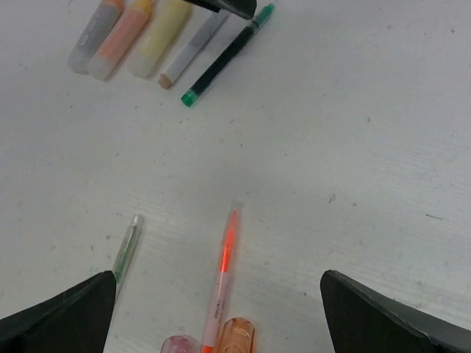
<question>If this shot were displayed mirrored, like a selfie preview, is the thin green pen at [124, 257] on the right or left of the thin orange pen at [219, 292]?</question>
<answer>right</answer>
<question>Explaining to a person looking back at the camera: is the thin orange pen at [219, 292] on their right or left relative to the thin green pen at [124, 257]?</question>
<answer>left</answer>
